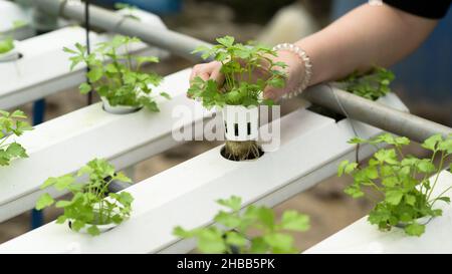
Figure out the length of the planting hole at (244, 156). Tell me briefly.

5 centimetres or so.

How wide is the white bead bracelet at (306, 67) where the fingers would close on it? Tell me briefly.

Something like 7 centimetres.

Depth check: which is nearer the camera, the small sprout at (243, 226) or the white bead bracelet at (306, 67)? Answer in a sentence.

The small sprout is in front.

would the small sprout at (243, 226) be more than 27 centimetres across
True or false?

False

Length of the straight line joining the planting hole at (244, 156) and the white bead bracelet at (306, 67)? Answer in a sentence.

It comes to 19 centimetres.

